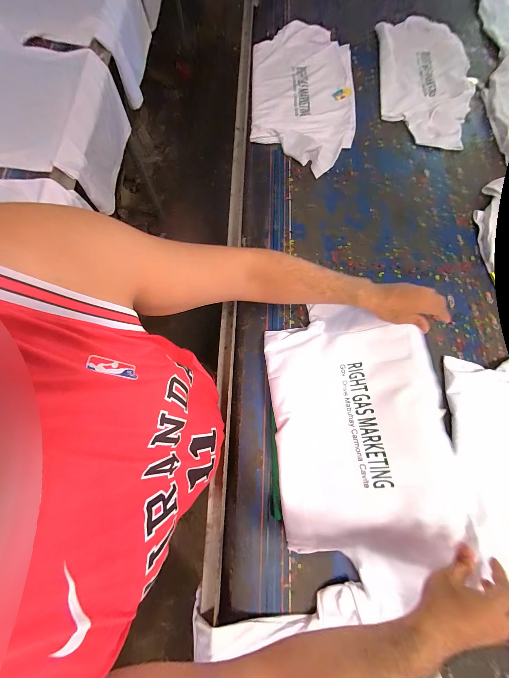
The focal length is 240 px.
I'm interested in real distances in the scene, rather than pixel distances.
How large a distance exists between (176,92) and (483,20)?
5.488 ft

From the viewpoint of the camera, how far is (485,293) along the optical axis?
665mm

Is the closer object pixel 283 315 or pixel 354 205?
pixel 283 315

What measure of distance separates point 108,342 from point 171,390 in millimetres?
90

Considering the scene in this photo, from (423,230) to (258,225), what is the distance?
49.8 cm

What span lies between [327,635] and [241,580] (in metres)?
0.271

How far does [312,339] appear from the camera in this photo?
22.69 inches

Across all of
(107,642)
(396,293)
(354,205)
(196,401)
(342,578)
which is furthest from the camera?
(354,205)

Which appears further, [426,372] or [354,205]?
[354,205]

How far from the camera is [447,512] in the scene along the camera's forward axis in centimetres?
41.7

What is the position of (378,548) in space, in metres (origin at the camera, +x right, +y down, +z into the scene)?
(0.238, 0.401, 0.453)

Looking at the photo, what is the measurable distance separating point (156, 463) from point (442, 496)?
50.1 cm

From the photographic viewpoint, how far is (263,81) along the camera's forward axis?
85.1 cm

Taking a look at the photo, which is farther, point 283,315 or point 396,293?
point 283,315

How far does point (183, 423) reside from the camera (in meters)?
0.297

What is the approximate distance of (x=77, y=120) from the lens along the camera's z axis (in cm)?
82.1

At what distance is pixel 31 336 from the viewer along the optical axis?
162 mm

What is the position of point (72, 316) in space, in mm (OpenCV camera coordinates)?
(-144, -18, 188)

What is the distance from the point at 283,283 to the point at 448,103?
3.435 ft

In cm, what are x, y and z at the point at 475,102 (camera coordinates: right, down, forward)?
(78.6, -84.1, 84.1)

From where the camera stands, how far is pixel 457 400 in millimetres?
576

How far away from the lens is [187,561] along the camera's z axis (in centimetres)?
120.4

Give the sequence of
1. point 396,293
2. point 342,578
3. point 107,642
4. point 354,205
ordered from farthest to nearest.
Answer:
1. point 354,205
2. point 342,578
3. point 396,293
4. point 107,642
